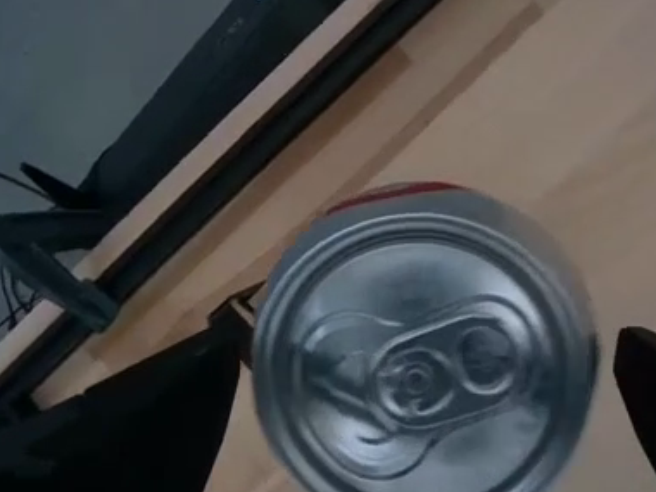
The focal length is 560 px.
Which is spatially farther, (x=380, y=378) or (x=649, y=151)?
(x=649, y=151)

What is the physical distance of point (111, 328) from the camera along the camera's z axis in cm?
39.5

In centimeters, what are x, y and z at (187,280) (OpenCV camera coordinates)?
(-9.3, 2.3, 38.3)

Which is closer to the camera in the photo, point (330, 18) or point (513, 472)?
point (513, 472)

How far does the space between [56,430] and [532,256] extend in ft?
0.218

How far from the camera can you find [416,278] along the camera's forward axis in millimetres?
84

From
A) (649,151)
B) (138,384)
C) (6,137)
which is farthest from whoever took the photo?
(6,137)

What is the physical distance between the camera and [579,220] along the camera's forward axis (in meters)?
0.192

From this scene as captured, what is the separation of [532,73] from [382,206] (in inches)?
5.38

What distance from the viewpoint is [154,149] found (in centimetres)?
73.4

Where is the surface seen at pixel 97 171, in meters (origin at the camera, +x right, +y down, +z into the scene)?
(-0.299, -0.097, 0.764)

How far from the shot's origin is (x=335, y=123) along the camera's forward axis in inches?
14.02

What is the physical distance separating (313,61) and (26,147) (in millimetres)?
1207

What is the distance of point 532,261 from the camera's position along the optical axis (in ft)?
0.267

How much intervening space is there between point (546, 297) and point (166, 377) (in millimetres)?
57

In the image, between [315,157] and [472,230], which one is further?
[315,157]

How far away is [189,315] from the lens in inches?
15.14

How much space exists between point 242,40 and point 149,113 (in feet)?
0.510

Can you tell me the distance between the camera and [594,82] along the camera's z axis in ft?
0.618

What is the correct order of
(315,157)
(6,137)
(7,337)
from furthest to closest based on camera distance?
(6,137) → (7,337) → (315,157)

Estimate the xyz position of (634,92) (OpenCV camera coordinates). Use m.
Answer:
(0.107, -0.054, 0.186)

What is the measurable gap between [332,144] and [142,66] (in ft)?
3.432

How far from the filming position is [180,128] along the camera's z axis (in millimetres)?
727
